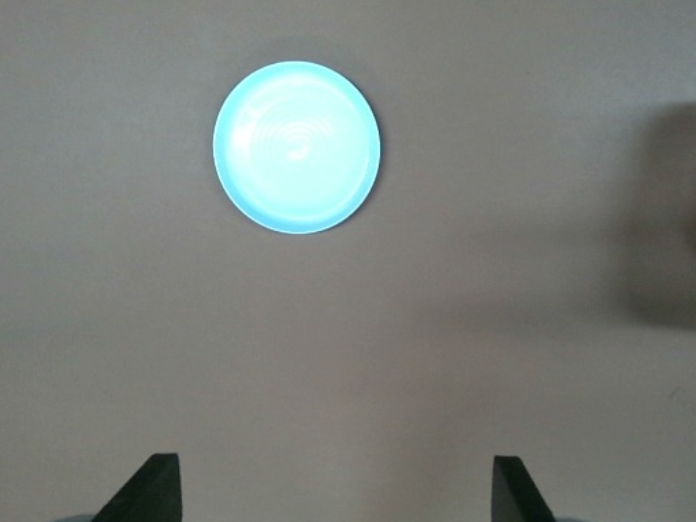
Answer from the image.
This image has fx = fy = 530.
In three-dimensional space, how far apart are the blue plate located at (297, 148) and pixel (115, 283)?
around 28.0 cm

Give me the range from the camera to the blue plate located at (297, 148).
around 60.1 cm

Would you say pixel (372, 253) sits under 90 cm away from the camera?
yes

